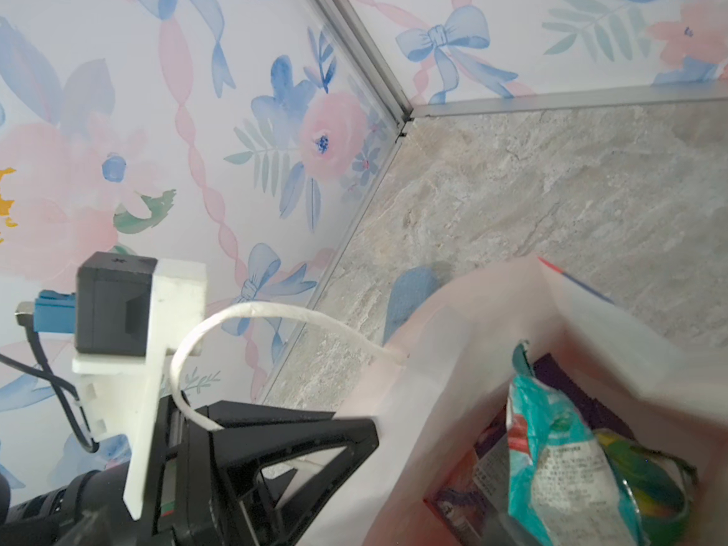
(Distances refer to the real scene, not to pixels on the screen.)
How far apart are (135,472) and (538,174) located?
52.6 centimetres

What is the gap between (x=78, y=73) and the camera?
0.425 m

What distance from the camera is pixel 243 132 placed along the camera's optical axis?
0.583 meters

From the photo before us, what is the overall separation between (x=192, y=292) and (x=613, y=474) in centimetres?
24.0

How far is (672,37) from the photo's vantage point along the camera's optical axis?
0.492m

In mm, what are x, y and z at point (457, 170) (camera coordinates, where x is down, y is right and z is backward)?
(-131, 122, -620)

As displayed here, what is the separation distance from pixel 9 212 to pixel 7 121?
3.40 inches

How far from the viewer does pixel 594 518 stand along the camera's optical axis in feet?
0.723

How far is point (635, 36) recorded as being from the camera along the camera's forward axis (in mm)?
506

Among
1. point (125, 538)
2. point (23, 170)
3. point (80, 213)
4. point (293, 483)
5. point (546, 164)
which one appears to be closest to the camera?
point (125, 538)

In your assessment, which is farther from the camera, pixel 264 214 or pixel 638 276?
pixel 264 214

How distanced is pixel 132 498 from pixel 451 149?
59.6 cm

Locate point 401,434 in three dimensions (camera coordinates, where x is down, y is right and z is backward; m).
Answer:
(0.080, 0.018, -0.220)

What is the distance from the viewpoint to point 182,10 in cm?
49.7

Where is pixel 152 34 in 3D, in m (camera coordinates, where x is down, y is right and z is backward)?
(-0.263, -0.251, -0.476)

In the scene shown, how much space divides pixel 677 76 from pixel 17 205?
717mm

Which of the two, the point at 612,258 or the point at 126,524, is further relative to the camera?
the point at 612,258

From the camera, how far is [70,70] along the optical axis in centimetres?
41.8

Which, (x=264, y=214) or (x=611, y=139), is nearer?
(x=611, y=139)

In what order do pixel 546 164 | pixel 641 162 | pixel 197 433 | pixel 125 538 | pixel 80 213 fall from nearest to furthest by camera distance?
1. pixel 125 538
2. pixel 197 433
3. pixel 80 213
4. pixel 641 162
5. pixel 546 164

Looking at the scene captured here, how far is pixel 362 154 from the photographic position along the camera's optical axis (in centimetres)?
75.5

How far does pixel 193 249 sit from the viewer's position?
55.8 cm

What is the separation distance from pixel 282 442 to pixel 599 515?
0.163 metres
